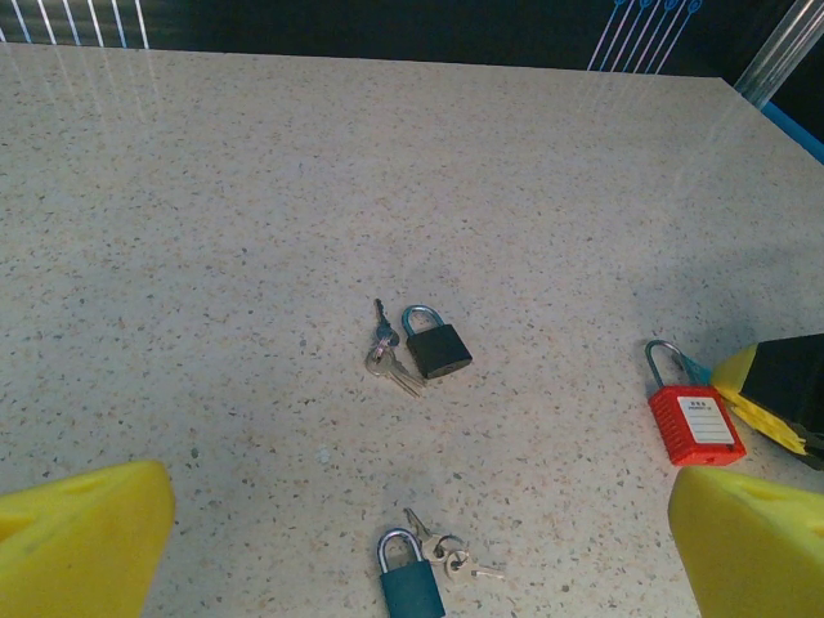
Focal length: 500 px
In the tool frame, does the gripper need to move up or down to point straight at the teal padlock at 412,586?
Down.

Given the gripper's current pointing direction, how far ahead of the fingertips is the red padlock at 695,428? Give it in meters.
0.167 m.

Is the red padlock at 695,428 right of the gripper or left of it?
Right.

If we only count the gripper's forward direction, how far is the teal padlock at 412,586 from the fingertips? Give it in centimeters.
7.5 cm.

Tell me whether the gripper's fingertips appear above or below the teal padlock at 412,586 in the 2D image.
Above.

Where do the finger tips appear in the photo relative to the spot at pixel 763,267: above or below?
Below.

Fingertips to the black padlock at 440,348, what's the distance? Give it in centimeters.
21.4 cm.

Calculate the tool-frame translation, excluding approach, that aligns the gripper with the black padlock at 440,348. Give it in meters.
0.013 m to the right and 0.088 m down.

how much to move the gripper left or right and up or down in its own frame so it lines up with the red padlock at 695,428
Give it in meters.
0.165 m to the right and 0.125 m down.

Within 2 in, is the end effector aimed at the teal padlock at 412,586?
No.

